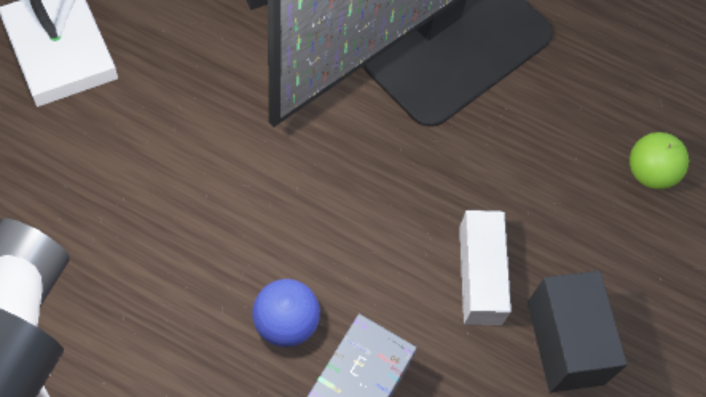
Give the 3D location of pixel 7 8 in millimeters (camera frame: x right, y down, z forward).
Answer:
(-394, -216, 1111)

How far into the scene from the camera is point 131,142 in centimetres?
107.9

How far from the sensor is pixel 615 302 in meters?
1.038

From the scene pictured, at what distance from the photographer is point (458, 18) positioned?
3.822ft

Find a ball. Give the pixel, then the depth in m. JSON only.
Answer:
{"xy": [286, 313], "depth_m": 0.939}

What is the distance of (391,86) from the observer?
112.2 centimetres

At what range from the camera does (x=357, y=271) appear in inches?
40.62

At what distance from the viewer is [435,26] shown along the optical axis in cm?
113.5

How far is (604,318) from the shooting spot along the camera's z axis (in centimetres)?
94.9

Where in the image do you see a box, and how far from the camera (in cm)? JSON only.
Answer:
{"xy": [576, 332], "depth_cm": 94.1}

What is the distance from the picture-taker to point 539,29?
1.172 metres
